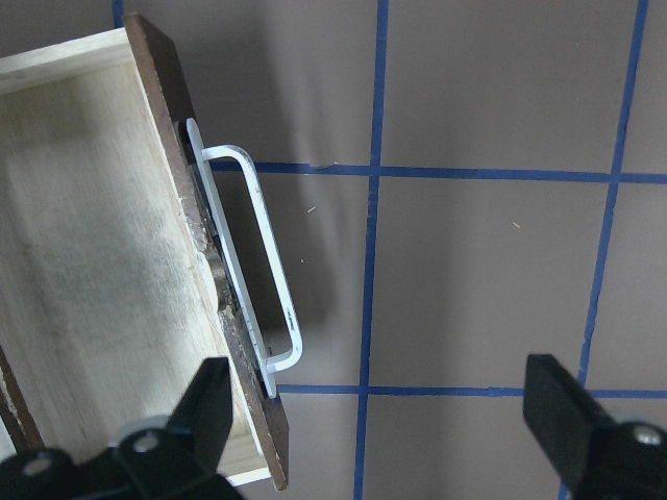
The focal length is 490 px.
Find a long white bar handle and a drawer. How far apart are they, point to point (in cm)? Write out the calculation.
Long white bar handle: pixel (276, 364), depth ≈ 34.8 cm
Drawer: pixel (117, 296), depth ≈ 37.5 cm
Offset across the image ≈ 13.4 cm
Depth offset = 37.5 - 34.8 = 2.7 cm
Straight-line distance = √(offset across the image² + depth offset²) = √(13.4² + 2.7²) = 13.7 cm
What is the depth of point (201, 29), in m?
0.44
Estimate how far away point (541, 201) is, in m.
0.48
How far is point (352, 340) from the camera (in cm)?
51.6
